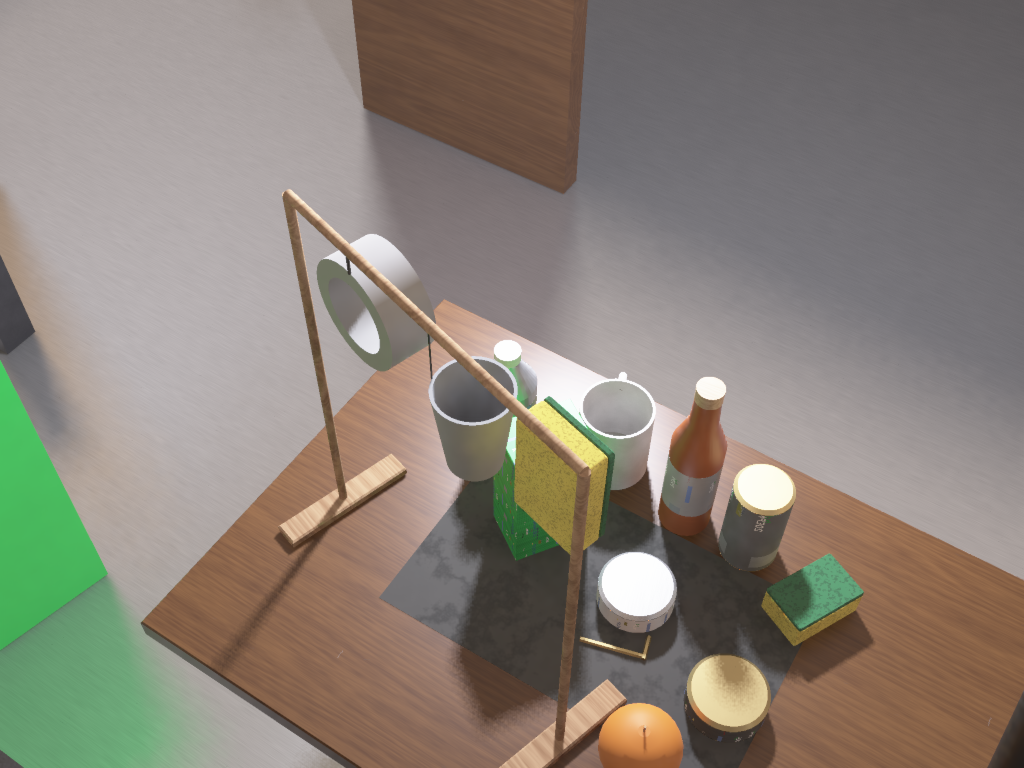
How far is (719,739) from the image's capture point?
46.86 inches

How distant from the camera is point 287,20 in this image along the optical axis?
341.7cm

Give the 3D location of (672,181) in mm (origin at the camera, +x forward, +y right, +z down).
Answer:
(2984, 405, -511)

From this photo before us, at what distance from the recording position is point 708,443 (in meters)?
1.232

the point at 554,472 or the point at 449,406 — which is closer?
the point at 554,472

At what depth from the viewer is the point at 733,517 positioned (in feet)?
4.161

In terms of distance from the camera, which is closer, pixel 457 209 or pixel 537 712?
pixel 537 712

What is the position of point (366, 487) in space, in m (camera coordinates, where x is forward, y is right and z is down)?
(1.378, -0.170, 0.121)

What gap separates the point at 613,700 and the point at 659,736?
0.317 ft

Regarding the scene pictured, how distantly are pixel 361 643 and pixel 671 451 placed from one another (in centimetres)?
39.0

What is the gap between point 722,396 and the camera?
3.894 feet

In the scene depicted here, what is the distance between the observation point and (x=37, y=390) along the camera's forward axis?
2.542 metres

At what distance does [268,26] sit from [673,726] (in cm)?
276.9

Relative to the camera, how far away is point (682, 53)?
3.329 metres

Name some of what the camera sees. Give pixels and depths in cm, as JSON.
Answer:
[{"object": "sponge", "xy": [557, 479], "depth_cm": 87.1}, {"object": "hex key", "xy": [619, 649], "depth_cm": 125.7}]

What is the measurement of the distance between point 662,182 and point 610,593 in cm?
188.6

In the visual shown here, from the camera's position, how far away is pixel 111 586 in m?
2.241
